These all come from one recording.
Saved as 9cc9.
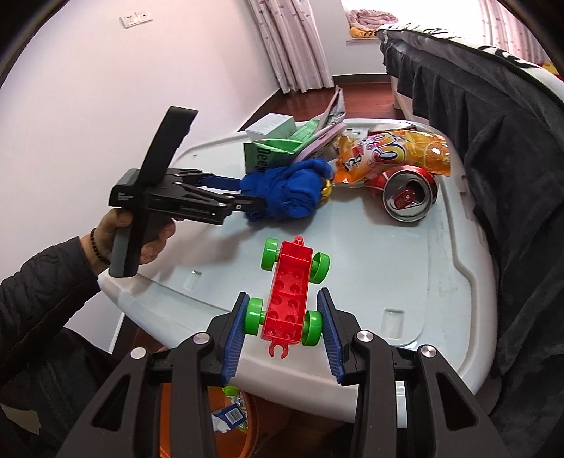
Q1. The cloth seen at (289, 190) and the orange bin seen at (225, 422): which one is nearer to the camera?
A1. the cloth

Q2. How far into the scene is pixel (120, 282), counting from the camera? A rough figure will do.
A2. 296 mm

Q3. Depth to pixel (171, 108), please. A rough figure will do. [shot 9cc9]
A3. 147 mm

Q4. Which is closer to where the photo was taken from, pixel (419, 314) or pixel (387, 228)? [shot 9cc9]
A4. pixel (419, 314)

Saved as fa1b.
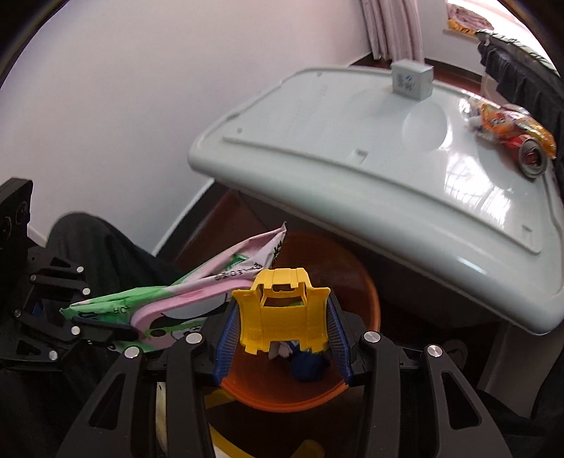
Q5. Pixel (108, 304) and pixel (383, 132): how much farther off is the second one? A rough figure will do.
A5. 138 mm

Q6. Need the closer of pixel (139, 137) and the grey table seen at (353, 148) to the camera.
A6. the grey table seen at (353, 148)

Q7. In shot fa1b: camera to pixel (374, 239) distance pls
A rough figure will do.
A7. 179 mm

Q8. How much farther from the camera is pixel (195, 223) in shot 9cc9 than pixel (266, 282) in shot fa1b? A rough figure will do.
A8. 212 mm

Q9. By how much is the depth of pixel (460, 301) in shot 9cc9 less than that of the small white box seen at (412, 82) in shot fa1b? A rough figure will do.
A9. 101 mm

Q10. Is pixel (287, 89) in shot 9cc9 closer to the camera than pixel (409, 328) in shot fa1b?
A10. no

